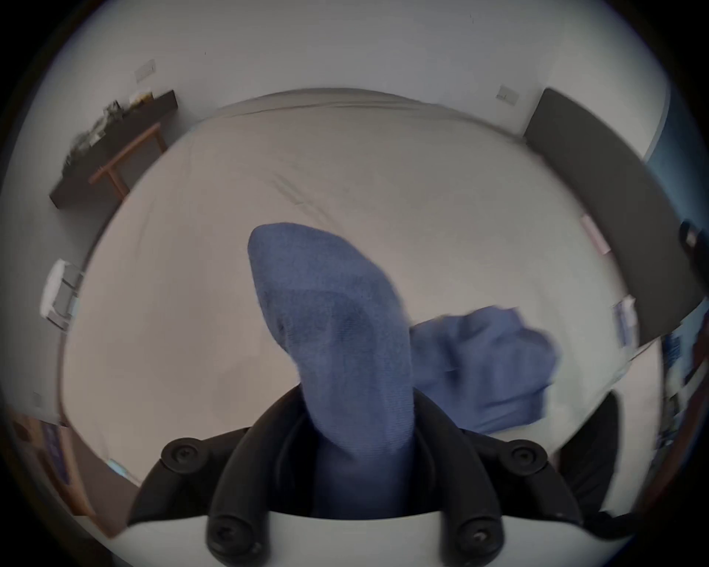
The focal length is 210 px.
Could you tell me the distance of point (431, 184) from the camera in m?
0.421

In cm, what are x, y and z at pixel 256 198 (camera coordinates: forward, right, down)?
(35.6, -19.1, -16.7)

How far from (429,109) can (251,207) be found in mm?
1028

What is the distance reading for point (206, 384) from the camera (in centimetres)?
20.3

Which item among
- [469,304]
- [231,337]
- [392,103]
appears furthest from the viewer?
[392,103]

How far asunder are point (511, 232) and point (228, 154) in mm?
760

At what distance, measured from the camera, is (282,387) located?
0.217 metres

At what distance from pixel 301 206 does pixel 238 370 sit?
28.2cm

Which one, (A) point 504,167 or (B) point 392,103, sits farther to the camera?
(B) point 392,103

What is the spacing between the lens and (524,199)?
1.535ft

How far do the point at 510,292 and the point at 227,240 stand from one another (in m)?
0.499

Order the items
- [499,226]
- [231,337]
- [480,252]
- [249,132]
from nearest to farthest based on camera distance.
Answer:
[231,337] → [480,252] → [499,226] → [249,132]

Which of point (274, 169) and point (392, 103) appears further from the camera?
point (392, 103)

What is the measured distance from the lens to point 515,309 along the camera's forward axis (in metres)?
0.285

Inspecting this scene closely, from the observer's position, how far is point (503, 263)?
335 millimetres

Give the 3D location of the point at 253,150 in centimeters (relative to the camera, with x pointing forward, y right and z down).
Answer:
(45.4, -27.9, -36.8)

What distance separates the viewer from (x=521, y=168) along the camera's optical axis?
0.594 metres

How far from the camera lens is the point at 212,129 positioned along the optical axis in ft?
1.872

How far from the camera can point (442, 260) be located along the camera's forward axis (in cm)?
32.1

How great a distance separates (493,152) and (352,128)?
0.563 metres

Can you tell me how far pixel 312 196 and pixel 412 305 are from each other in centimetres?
26.3

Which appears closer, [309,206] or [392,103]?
[309,206]

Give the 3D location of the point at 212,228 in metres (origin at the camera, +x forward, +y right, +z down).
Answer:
(0.317, -0.260, -0.102)
